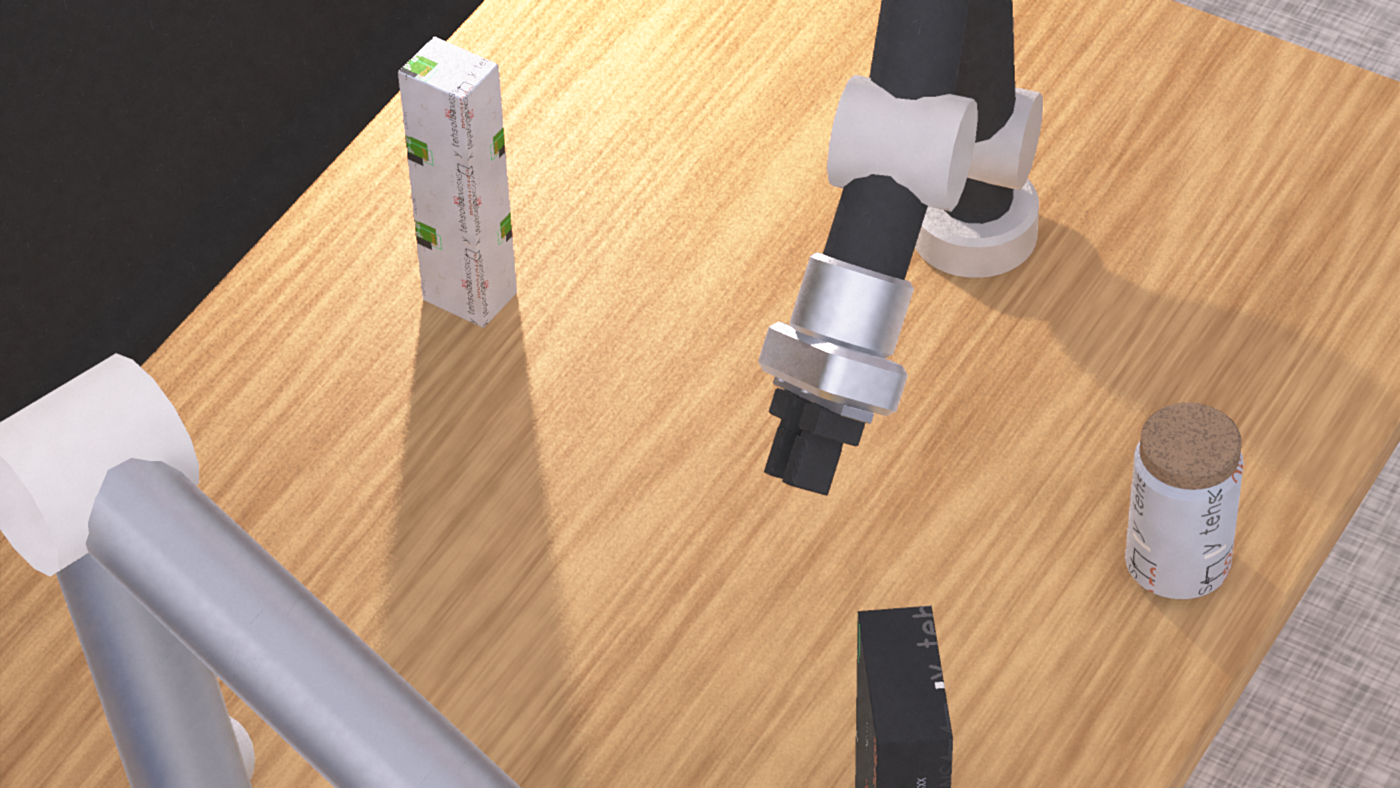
From the camera, how far is the box at (458, 180)?
(1) 2.29 m
(2) 3.36 m
(1)
If I'm looking through this camera, how far away is the jar at (1184, 501)?
(1) 1.34 m
(2) 0.83 m
(3) 2.15 m
(4) 0.52 m
(3)
Which object, pixel (626, 153) or pixel (87, 618), has more distance to the camera?
(1) pixel (626, 153)
(2) pixel (87, 618)
(1)
